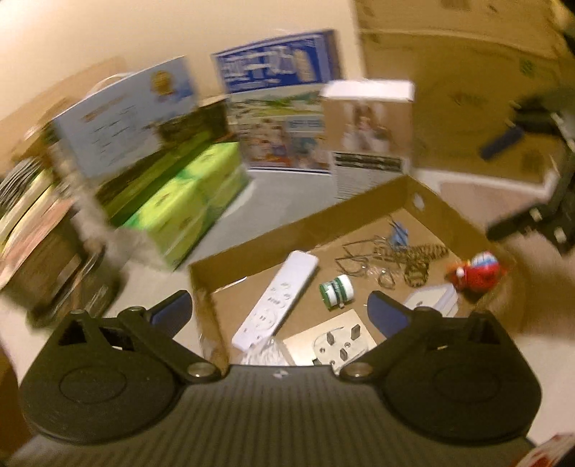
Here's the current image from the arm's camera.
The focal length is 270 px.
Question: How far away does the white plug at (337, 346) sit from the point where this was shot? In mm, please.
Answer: The white plug at (337, 346) sits about 237 mm away.

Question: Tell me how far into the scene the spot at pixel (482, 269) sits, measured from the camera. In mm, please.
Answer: It's about 224 mm away.

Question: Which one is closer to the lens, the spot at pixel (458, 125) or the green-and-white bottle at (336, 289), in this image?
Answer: It's the green-and-white bottle at (336, 289).

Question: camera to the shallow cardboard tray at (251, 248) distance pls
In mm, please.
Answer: The depth is 339 mm.

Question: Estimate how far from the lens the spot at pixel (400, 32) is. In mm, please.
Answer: The camera is 324 mm from the spot at pixel (400, 32).

